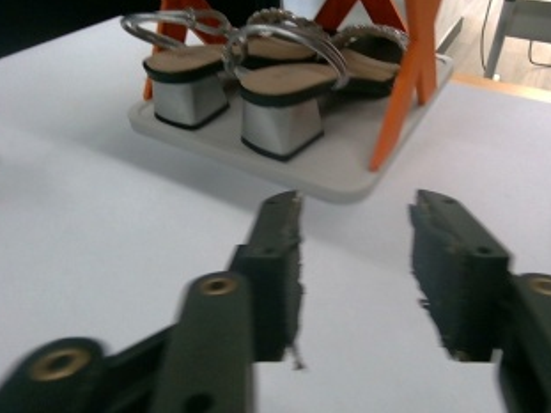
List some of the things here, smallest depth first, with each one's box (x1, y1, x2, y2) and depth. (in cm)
- silver heeled sandal: [223, 25, 349, 161]; 26.5 cm
- silver heeled sandal: [120, 9, 234, 129]; 31.1 cm
- silver heeled sandal: [331, 25, 409, 97]; 40.5 cm

